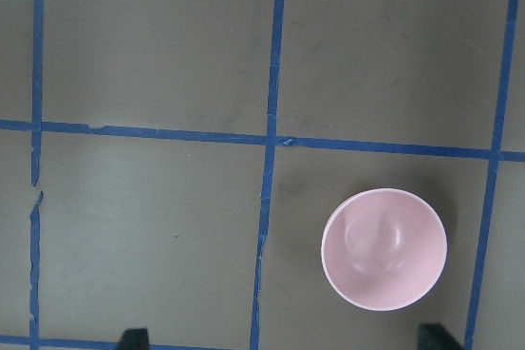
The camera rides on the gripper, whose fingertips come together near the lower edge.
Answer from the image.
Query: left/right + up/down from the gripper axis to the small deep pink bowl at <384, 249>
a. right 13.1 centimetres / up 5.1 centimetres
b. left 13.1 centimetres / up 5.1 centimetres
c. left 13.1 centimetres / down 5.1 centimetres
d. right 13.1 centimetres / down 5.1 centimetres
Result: d.
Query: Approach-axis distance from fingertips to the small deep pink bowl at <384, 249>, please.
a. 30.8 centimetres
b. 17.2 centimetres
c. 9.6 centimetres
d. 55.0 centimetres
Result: a.
